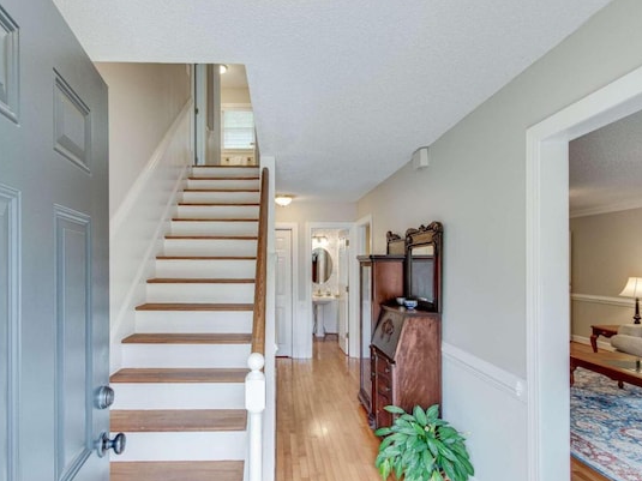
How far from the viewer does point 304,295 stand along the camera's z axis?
5627 mm

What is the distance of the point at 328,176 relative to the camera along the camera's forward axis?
13.3 ft

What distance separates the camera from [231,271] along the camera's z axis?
116 inches

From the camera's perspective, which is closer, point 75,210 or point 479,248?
point 75,210

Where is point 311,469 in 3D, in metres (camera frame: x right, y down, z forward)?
(-0.07, 1.59, 2.60)

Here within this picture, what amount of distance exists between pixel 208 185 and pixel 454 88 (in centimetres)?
265

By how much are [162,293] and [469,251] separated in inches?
84.5

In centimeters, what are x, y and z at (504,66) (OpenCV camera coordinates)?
(85, -81, 181)

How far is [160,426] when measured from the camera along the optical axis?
1.84m

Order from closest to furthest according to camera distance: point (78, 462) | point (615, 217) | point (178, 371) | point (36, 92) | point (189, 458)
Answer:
point (36, 92), point (78, 462), point (189, 458), point (178, 371), point (615, 217)

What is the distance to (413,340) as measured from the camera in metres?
2.80

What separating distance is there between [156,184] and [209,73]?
3.10 meters

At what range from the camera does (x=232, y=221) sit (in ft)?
10.8

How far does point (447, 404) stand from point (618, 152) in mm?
2487

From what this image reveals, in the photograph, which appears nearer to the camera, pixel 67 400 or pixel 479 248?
pixel 67 400

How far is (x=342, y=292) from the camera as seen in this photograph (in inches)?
256

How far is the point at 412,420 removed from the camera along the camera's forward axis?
249 centimetres

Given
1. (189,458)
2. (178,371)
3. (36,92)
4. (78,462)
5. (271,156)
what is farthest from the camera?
(271,156)

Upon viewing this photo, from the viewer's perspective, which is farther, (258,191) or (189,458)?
(258,191)

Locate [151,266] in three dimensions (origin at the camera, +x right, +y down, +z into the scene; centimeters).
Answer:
(-130, 20, 282)

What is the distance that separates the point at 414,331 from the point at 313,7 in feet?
7.24

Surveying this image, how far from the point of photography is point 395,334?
291 centimetres

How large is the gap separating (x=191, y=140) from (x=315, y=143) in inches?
82.9
